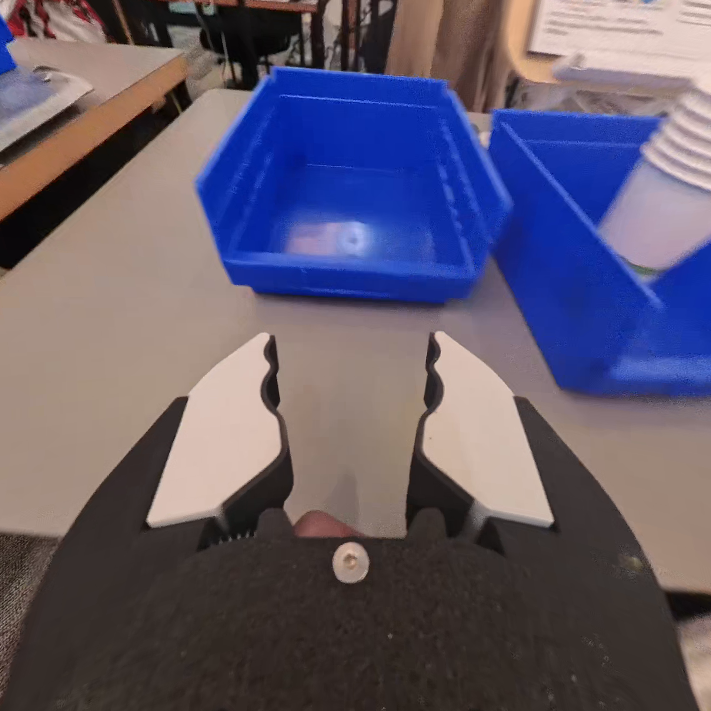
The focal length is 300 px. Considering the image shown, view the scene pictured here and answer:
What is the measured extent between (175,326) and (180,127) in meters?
0.431

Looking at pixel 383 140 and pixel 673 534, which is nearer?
pixel 673 534

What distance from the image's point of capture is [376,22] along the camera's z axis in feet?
4.842

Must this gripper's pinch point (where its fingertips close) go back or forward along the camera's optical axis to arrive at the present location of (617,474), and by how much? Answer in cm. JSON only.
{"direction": "forward", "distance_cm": 6.3}

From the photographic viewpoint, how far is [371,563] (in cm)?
4.9

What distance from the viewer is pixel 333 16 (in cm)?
236.9

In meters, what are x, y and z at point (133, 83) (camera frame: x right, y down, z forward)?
(-0.334, -0.408, 0.448)

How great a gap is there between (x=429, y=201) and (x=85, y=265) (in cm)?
38.5

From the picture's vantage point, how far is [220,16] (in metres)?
1.760

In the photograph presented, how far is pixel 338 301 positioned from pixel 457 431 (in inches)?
8.75

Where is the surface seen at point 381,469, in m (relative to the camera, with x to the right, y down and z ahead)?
(0.017, 0.076, 0.199)

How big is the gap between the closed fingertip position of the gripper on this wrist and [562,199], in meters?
0.199

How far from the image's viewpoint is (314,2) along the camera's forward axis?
5.231 ft

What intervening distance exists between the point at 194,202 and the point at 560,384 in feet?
1.428

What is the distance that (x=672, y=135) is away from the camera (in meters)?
0.217

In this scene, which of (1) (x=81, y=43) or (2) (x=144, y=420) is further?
(1) (x=81, y=43)

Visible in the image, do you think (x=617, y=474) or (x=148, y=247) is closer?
(x=617, y=474)

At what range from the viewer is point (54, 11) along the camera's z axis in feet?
2.299

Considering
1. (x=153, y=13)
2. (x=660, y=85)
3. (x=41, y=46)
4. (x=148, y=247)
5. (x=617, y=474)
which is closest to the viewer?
(x=617, y=474)

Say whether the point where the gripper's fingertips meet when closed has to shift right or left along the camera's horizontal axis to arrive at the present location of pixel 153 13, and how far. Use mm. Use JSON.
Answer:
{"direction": "left", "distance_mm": 1205}

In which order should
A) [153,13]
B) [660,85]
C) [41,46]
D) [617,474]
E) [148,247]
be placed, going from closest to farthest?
[617,474] → [148,247] → [660,85] → [41,46] → [153,13]

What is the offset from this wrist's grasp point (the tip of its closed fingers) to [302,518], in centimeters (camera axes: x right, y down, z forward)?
(-3.0, 10.6, 3.2)

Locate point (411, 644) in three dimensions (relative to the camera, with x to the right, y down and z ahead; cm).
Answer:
(0.8, 4.0, 4.1)

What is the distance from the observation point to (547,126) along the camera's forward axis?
0.320 m

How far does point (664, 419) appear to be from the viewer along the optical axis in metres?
0.232

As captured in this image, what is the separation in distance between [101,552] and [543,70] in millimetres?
525

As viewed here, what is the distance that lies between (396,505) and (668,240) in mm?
307
